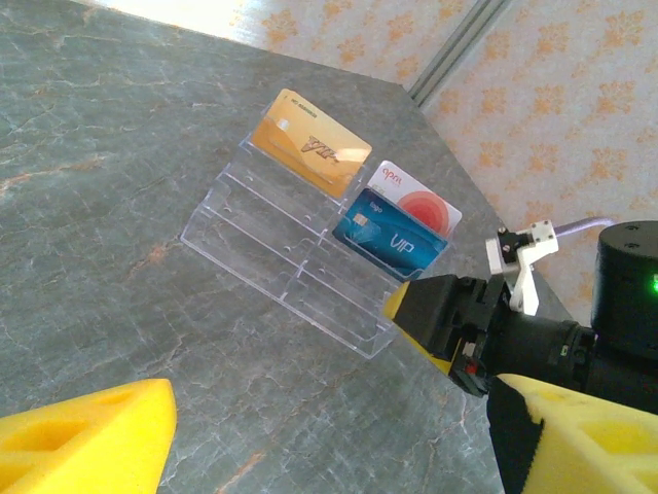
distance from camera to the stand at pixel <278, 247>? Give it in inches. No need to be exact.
It's 15 inches away.
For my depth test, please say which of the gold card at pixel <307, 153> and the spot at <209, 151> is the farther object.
I think the spot at <209, 151>.
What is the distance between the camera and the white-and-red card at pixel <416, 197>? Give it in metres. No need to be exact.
Its depth is about 0.36 metres.
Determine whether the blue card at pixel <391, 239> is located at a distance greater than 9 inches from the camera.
Yes.
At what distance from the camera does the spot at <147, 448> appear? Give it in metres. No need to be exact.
Estimated at 0.08 metres.
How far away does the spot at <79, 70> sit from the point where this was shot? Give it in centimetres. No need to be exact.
39 centimetres from the camera.
